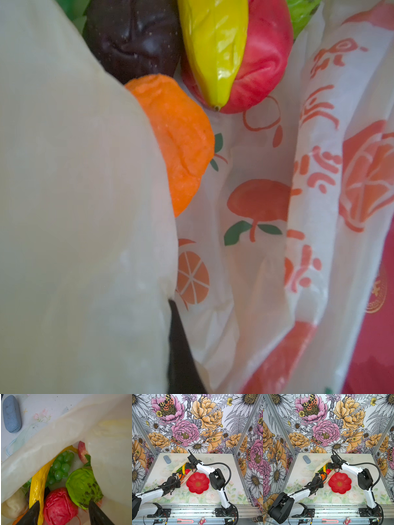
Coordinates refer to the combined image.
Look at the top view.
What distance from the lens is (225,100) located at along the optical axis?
0.490 feet

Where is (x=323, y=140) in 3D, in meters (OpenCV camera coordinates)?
(0.057, -0.024, 0.110)

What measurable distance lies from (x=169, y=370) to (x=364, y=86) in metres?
0.146

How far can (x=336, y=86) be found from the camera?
0.119 m

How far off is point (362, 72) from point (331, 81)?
0.018 m

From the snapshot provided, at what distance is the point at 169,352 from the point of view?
0.220 ft

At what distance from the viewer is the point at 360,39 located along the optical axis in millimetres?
131

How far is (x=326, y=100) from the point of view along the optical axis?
116mm

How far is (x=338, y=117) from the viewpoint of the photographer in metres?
0.115

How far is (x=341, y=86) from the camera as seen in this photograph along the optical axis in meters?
0.119

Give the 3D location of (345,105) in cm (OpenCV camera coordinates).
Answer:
(7.0, -4.2, 11.8)

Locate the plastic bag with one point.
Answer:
(250,307)

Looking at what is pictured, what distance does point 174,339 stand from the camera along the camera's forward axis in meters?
0.071
